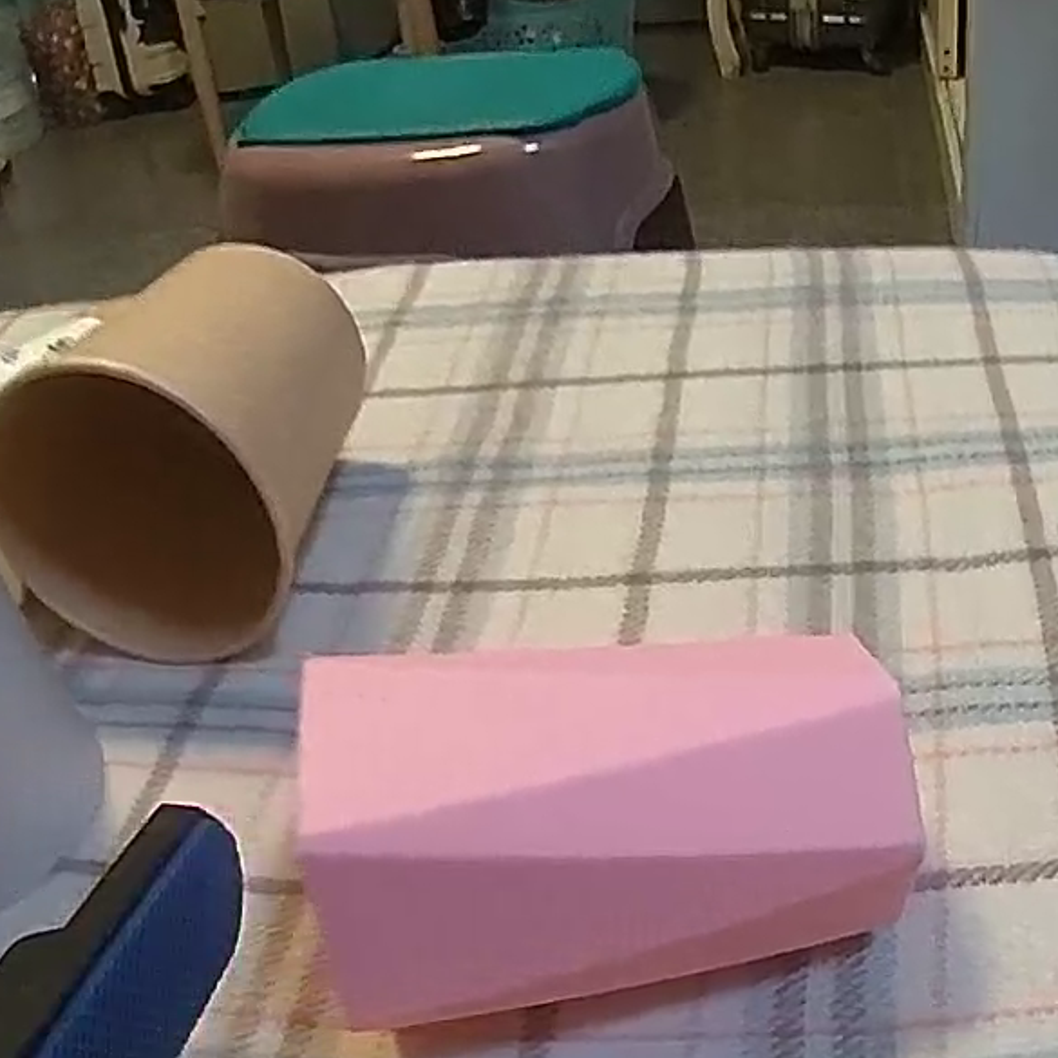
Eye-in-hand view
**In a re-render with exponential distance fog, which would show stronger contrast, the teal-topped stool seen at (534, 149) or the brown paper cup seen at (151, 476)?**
the brown paper cup

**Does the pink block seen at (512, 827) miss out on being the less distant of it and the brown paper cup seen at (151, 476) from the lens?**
no

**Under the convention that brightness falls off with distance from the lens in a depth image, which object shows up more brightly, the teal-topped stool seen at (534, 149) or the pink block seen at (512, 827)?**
the pink block

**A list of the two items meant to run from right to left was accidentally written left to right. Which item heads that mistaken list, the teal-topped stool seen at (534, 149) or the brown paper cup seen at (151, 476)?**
the brown paper cup

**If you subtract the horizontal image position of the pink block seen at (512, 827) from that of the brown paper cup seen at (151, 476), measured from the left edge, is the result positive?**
no

